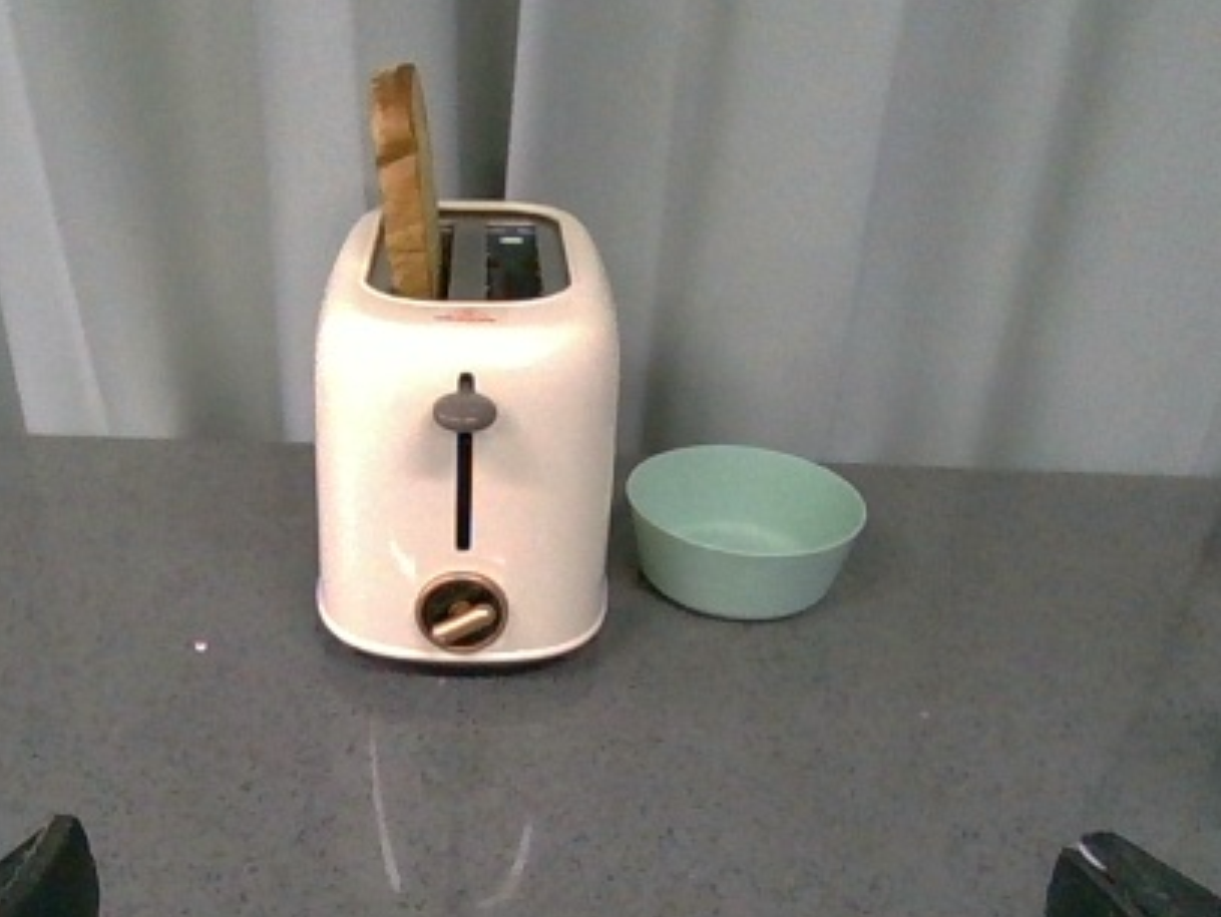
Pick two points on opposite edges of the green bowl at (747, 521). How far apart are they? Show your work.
Physical span ≈ 11.4 cm
Opposite edges: (639, 532), (858, 532)
Span in the image = 858 - 639 = 219 px
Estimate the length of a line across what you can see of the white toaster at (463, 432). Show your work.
Physical span ≈ 12.1 cm
Opposite edges: (317, 432), (615, 432)
Span in the image = 615 - 317 = 298 px
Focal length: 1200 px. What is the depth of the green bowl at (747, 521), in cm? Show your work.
Distance = focal length × physical span / span in the image = 1200 × 11.4 / 219 = 62.5 cm
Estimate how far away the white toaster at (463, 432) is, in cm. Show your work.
Distance = focal length × physical span / span in the image = 1200 × 12.1 / 298 = 48.7 cm
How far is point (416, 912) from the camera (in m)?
0.423
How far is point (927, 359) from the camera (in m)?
0.727
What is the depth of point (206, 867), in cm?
44.1
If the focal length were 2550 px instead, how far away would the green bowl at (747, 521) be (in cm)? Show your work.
Distance = focal length × physical span / span in the image = 2550 × 11.4 / 219 = 132.7 cm
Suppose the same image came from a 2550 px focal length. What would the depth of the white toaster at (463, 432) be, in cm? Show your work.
Distance = focal length × physical span / span in the image = 2550 × 12.1 / 298 = 103.5 cm
